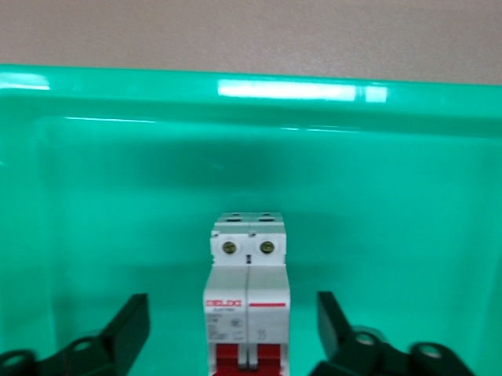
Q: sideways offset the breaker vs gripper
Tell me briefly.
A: 0.3 inches right, more or less.
